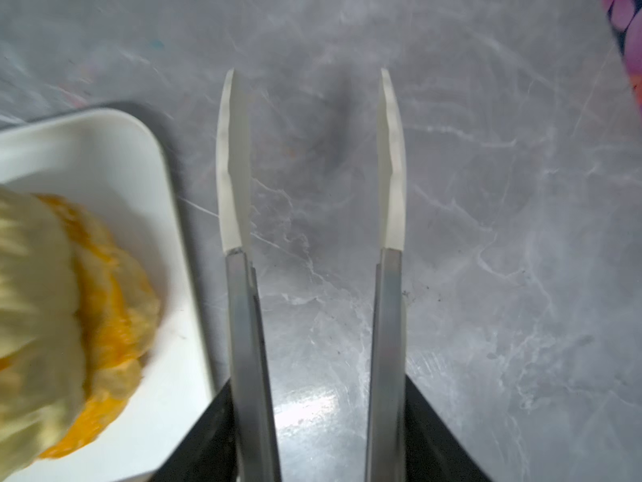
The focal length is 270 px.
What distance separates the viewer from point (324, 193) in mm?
181

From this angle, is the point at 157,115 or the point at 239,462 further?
the point at 157,115

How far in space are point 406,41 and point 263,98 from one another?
106mm

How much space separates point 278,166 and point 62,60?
15.9 centimetres

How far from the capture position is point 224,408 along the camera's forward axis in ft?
0.246

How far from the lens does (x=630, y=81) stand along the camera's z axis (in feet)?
0.627

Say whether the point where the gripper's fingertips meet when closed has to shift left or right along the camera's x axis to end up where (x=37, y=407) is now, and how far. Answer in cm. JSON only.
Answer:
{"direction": "left", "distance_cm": 10.2}

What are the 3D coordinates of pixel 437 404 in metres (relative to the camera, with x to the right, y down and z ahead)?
(0.076, 0.100, 0.181)

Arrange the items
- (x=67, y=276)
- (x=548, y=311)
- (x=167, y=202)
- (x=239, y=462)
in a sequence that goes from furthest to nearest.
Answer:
1. (x=548, y=311)
2. (x=167, y=202)
3. (x=67, y=276)
4. (x=239, y=462)

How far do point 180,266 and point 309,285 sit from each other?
8.1 cm

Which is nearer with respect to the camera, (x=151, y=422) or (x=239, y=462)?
(x=239, y=462)

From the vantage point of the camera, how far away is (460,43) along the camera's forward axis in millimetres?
187

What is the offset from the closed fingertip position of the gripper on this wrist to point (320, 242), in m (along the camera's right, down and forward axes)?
(0.002, -0.047, 0.084)

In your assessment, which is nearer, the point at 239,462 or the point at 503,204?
the point at 239,462

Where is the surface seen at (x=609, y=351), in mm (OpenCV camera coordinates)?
(194, 70, 187)

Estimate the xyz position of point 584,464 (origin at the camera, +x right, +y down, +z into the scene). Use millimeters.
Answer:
(173, 139, 185)

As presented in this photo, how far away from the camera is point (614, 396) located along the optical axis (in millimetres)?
186

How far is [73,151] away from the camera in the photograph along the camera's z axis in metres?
0.168

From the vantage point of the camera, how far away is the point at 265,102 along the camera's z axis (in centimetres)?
18.0

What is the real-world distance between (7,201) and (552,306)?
296mm

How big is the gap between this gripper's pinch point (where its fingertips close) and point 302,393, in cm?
9.4

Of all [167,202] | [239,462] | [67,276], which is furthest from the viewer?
[167,202]

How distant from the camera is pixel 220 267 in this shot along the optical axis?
17.7 cm

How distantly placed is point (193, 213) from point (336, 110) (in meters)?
0.115

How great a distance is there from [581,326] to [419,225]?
12.7 cm

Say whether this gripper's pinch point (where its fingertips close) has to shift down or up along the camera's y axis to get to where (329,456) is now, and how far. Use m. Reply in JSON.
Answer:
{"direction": "down", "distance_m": 0.082}

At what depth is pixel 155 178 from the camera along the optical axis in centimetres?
17.1
